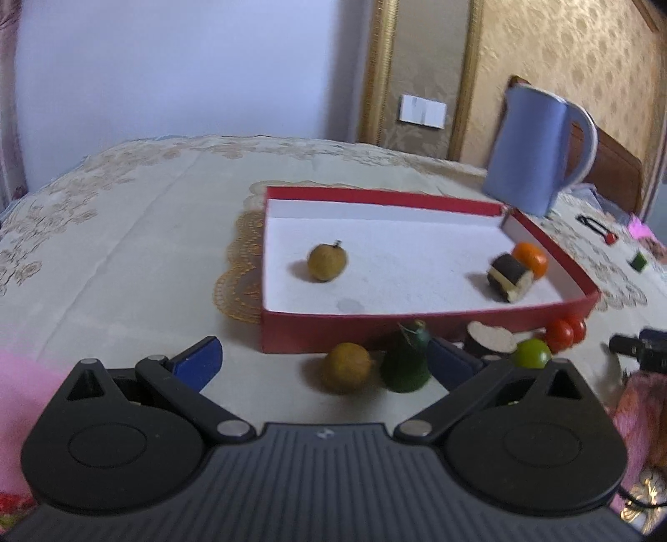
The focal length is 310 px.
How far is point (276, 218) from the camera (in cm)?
31.4
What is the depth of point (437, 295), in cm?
23.6
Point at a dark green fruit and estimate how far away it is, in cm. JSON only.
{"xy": [406, 365], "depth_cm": 15.4}
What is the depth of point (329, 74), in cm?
84.0
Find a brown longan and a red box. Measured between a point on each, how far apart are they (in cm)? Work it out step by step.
Brown longan: at (327, 262), depth ≈ 22.4 cm
Red box: at (445, 325), depth ≈ 17.4 cm
Offset in the image plane ≈ 7.9 cm
Depth offset = 22.4 − 17.4 = 5.0 cm
Straight-line distance = √(offset in the image plane² + depth offset²) = √(7.9² + 5.0²) = 9.3 cm
